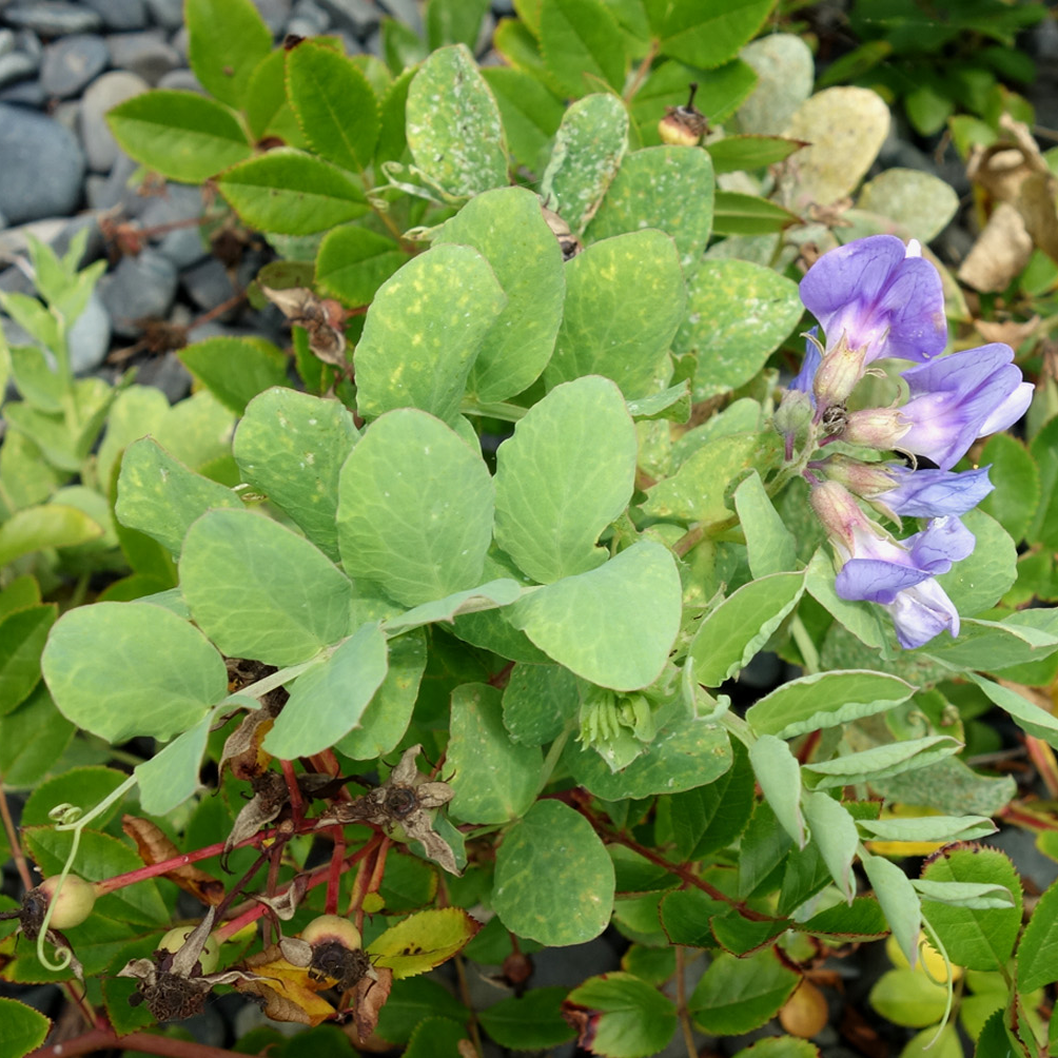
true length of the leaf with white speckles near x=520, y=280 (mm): 26
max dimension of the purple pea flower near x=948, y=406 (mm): 23
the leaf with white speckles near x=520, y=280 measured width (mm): 17
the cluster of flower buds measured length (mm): 52
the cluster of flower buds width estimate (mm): 30
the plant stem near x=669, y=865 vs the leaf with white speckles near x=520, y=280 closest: leaf with white speckles
